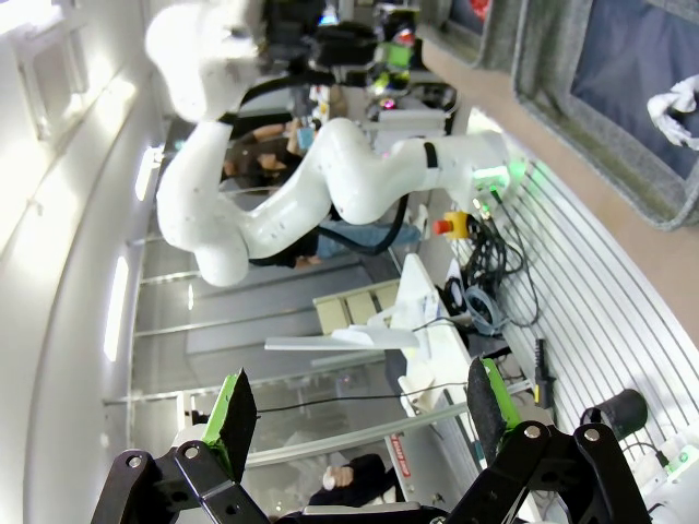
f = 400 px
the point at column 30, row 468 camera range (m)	1.28
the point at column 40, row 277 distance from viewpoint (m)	1.75
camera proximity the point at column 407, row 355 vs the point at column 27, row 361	point at column 407, row 355
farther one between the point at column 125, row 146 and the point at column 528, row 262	point at column 125, row 146
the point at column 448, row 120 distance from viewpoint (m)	2.44
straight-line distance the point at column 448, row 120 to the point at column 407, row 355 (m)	1.79
